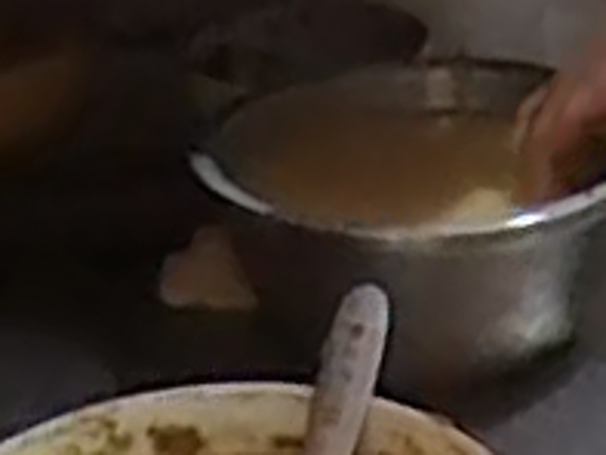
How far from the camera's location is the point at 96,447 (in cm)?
57.1

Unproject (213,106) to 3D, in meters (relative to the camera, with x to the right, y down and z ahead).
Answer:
(-0.043, -0.059, 0.899)

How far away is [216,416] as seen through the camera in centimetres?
58.1

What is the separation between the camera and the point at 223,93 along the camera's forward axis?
890 millimetres

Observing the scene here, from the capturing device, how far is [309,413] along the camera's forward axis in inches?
22.54

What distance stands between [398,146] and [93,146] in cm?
16.5

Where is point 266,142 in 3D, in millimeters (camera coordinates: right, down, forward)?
(-17, -39, 844)

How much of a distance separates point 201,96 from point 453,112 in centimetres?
13.2

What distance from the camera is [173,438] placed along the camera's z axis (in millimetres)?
576

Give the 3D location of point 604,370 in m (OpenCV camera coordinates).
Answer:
(0.123, 0.058, 0.738)

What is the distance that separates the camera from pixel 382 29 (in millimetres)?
995

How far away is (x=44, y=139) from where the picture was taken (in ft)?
3.041

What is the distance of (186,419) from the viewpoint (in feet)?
1.899

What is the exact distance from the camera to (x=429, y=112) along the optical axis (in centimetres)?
84.8
